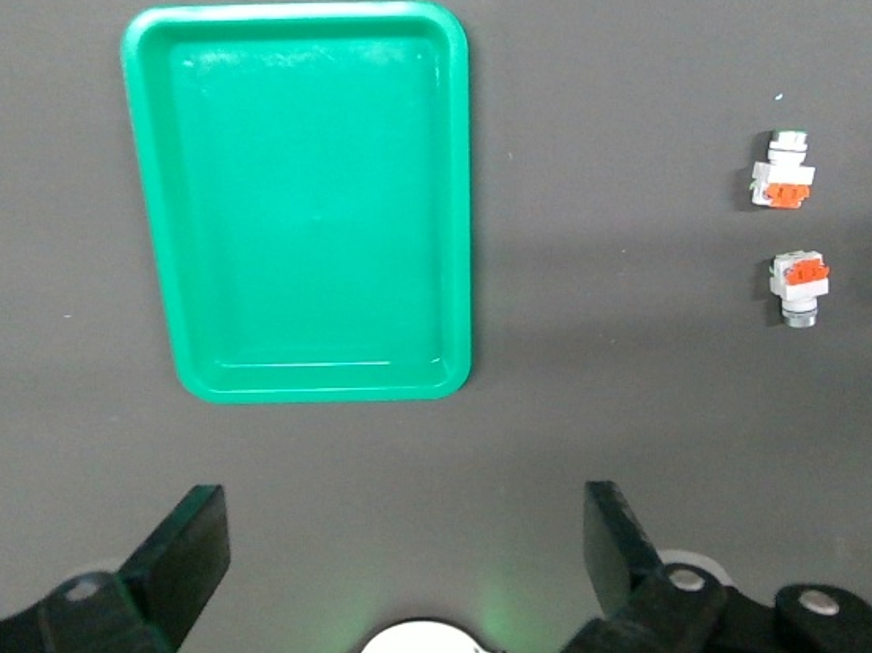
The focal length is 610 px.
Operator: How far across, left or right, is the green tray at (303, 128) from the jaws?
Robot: The lateral offset of the green tray at (303, 128) from the gripper fingertips is 11 cm left.
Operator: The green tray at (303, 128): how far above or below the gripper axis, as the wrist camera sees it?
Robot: The TCP, moving up or down in the tool frame to center on the green tray at (303, 128), needs to go 17 cm up.
